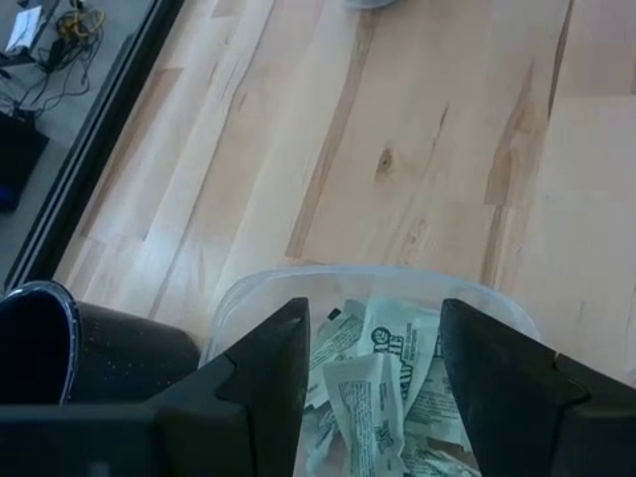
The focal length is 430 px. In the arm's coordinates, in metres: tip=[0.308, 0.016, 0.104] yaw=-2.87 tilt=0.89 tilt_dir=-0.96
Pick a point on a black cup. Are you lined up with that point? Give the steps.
Black cup: at (44, 342)
Going straight down, the gripper lands at: (448, 381)
Gap right in the picture ≈ -0.209 m
Gap up in the picture ≈ 0.026 m
Picture right, in the arm's axes = (cos(yaw), sin(yaw)) = (cos(-2.87), sin(-2.87)) = (-0.963, -0.268)
Picture up, in the arm's axes = (-sin(yaw), cos(yaw)) = (0.268, -0.963)
Move = gap right × picture right + gap up × picture up = -0.209 × (-0.963, -0.268) + 0.026 × (0.268, -0.963) = (0.208, 0.031) m
Goal = tip + move = (0.308, 0.016) + (0.208, 0.031) = (0.516, 0.047) m
Length of the move = √(0.208² + 0.031²) = 0.210 m
Lined up (within 0.02 m)? 0.210 ≥ 0.02, so no
